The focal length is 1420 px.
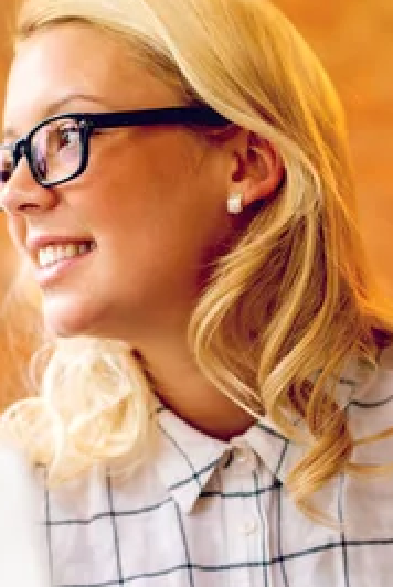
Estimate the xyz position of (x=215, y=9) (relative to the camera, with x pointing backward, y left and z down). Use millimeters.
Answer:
(-1524, -19, -299)

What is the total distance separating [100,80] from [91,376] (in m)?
0.31

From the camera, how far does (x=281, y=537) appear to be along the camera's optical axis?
54.1 inches

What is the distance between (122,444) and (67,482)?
0.07m

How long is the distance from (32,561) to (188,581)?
0.74 meters

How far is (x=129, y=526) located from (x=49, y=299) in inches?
9.8

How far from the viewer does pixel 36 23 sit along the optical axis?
1560 mm

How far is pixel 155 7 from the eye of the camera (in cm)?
150

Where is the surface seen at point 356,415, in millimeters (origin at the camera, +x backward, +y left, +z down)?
(-1444, -163, 125)

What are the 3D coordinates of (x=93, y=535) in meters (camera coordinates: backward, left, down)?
(-1.41, 0.10, 0.24)

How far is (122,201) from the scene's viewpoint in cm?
145

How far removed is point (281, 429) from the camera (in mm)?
1396

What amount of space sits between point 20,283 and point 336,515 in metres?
0.56

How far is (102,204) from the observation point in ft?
4.76

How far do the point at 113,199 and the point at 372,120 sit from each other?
1782 mm

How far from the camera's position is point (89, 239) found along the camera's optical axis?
1.46 metres

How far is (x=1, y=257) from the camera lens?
3007 millimetres

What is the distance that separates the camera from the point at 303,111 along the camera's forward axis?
155 centimetres
